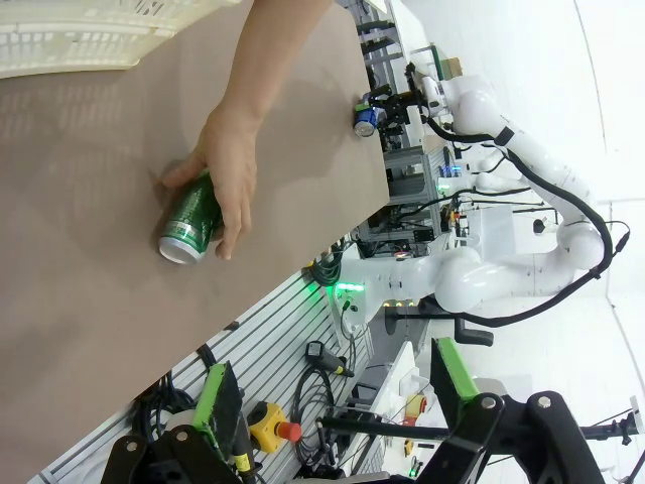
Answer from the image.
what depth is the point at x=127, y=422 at 44.2cm
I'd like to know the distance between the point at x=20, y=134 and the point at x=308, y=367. 80.7cm
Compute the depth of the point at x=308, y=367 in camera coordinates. 89.3cm
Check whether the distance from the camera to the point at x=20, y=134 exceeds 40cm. No
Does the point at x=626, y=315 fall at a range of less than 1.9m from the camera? No
